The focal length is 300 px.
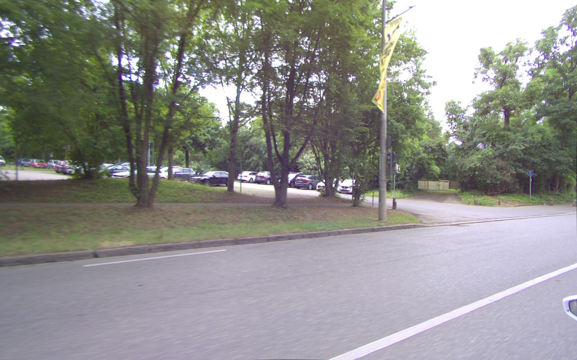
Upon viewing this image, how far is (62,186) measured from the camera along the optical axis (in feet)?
50.2

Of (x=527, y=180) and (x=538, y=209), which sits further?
(x=527, y=180)

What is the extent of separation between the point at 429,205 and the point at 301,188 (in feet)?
44.6

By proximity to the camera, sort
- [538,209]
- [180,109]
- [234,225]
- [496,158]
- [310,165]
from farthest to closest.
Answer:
[310,165], [496,158], [538,209], [180,109], [234,225]

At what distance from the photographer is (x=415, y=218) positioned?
12.9 metres

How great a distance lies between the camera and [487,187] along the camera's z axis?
27.7 meters

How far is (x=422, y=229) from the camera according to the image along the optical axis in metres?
10.4

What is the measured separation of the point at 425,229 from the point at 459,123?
2388 cm

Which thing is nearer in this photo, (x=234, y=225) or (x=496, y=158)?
(x=234, y=225)

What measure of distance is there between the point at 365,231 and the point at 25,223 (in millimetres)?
9903

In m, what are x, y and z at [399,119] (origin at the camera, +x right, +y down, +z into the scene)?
(5.60, -3.10, 15.30)

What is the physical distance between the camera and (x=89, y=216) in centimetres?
901

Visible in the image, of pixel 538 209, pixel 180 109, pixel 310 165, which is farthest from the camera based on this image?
pixel 310 165

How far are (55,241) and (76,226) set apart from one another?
1.61 metres

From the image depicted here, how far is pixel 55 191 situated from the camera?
47.4ft

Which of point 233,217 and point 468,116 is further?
point 468,116

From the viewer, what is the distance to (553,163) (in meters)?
26.4

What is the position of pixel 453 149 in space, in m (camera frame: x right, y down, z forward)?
(15.93, -3.10, 28.96)

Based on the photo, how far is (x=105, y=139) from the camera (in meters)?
16.7

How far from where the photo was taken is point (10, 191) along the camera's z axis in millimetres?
13586

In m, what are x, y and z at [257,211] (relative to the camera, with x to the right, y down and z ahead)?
(-1.37, 1.13, 12.03)

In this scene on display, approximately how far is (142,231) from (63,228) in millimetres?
2106

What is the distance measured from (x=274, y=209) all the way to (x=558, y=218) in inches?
534
